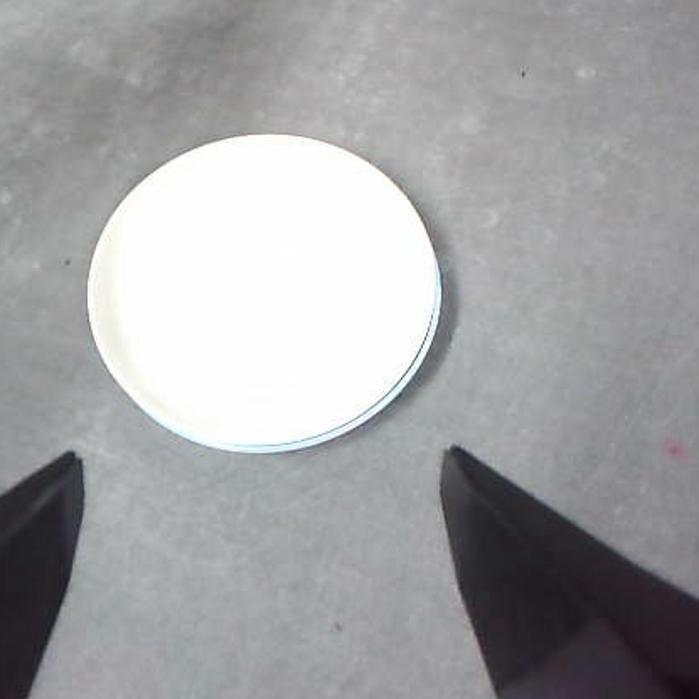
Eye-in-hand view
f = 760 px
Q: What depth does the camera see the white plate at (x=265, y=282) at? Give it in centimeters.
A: 47.5
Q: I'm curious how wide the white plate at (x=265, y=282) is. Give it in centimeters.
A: 21.2
